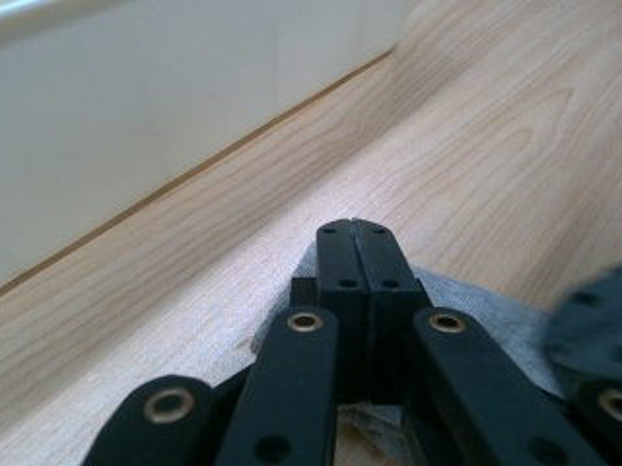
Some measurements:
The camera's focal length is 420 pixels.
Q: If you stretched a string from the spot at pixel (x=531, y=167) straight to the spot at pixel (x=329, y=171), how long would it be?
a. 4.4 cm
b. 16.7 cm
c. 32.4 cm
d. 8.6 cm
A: d
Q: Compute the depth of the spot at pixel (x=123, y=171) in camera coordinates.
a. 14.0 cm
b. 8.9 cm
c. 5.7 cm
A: a
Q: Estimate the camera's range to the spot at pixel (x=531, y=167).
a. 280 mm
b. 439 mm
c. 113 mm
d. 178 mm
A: d
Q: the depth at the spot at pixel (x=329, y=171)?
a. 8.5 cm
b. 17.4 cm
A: b
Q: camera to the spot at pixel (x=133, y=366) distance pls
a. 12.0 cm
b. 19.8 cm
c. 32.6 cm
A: a
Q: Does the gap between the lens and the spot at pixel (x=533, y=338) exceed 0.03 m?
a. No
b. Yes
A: b
